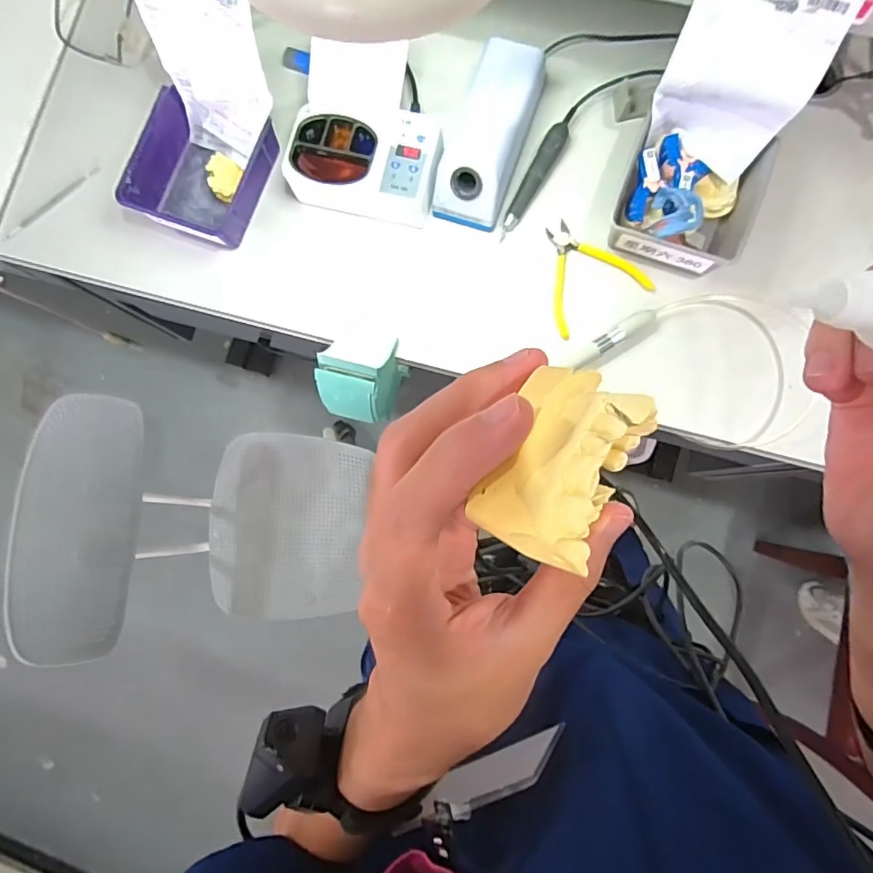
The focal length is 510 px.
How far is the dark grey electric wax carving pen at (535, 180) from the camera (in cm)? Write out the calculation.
Edge pixels: (564, 120), (503, 238)
True size parallel to the image plane ≈ 17.5 cm
Size in pixels = sqrt((564 - 503)^2 + (238 - 120)^2) = 133 px
Distance from the camera = focal length * true size / size in pixels = 510 * 17.5 / 133 = 67.1 cm
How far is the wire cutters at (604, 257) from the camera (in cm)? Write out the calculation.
Edge pixels: (546, 227), (654, 291)
True size parallel to the image plane ≈ 16.3 cm
Size in pixels = sqrt((654 - 546)^2 + (291 - 227)^2) = 126 px
Distance from the camera = focal length * true size / size in pixels = 510 * 16.3 / 126 = 66.0 cm
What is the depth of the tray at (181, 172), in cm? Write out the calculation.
Edge pixels: (270, 120), (216, 245)
True size parallel to the image plane ≈ 18.2 cm
Size in pixels = sqrt((270 - 216)^2 + (245 - 120)^2) = 136 px
Distance from the camera = focal length * true size / size in pixels = 510 * 18.2 / 136 = 68.2 cm
